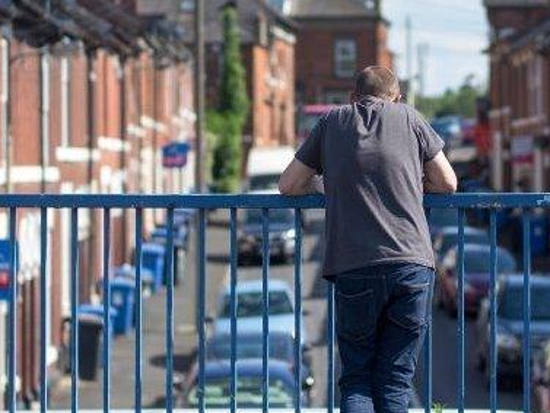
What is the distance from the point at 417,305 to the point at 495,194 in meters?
0.68

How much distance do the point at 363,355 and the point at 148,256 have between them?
121 ft

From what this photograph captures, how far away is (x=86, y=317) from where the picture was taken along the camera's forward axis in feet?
101

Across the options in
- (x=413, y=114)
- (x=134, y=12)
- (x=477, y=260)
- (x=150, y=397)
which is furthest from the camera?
(x=134, y=12)

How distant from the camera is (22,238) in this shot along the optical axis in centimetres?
2725

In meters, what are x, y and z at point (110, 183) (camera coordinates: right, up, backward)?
(-3.82, 0.54, -42.16)

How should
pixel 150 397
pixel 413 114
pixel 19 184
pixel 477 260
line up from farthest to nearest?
pixel 477 260 → pixel 19 184 → pixel 150 397 → pixel 413 114

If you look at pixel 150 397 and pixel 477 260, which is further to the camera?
pixel 477 260

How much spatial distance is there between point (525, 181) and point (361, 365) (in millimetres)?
65059

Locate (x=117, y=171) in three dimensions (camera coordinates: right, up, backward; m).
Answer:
(-3.80, 0.85, -43.87)

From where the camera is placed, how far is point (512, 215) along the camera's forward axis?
63.2m

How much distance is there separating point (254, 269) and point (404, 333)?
47430 millimetres

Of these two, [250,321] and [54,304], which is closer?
[250,321]

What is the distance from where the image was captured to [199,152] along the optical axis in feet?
118

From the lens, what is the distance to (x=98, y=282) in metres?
38.1

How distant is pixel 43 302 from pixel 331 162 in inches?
53.3

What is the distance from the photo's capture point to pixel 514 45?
74.5 metres

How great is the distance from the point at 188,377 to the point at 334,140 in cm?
1529

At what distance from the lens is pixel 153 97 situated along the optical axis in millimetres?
54946

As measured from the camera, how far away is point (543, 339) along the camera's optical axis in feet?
87.7

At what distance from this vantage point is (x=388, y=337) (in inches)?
272

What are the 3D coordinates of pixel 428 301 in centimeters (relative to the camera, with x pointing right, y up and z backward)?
(59, -37, -701)
